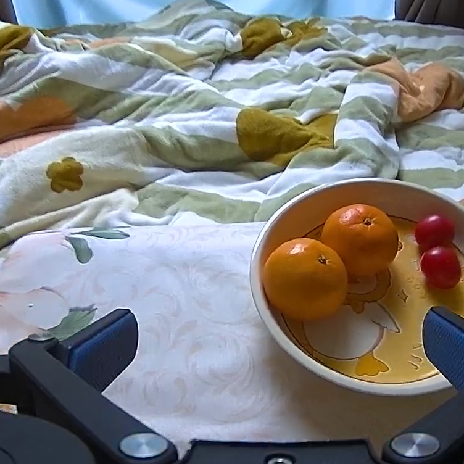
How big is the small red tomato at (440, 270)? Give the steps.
Physical size ≈ 3.2 cm
Opposite edges: (440, 246), (440, 288)
Size in pixels = 288 − 246 = 42 px
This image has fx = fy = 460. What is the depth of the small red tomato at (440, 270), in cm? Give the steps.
Depth = focal length × physical size ÷ size in pixels = 460 × 3.2 ÷ 42 = 35.0 cm
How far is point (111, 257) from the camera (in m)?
0.368
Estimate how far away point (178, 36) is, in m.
1.067
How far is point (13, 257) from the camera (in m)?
0.362
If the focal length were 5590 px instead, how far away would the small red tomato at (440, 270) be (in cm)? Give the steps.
Depth = focal length × physical size ÷ size in pixels = 5590 × 3.2 ÷ 42 = 425.9 cm
